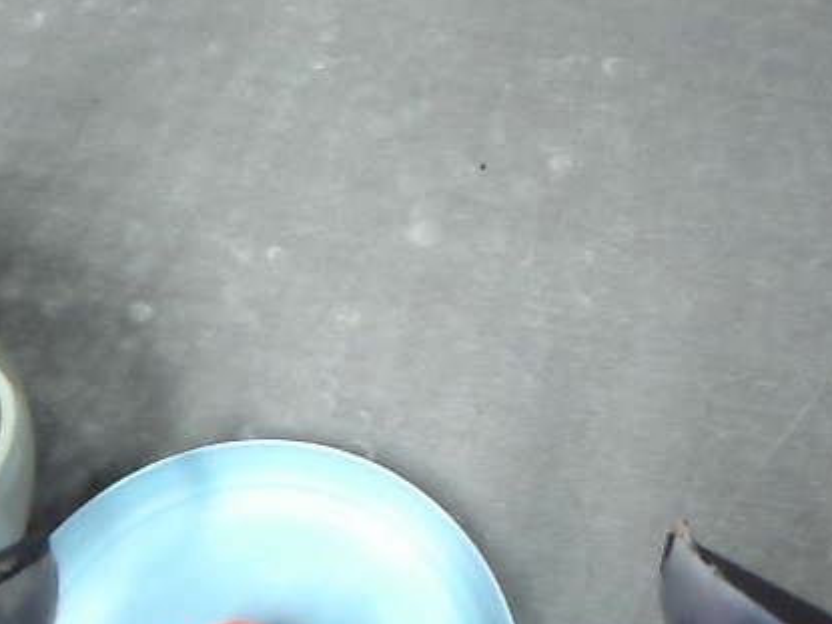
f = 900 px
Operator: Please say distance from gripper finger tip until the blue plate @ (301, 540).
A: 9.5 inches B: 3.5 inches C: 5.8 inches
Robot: A
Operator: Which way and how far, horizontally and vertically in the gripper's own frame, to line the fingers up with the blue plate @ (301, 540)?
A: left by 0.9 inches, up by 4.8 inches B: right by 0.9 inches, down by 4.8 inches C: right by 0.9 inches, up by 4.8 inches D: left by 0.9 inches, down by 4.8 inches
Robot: D
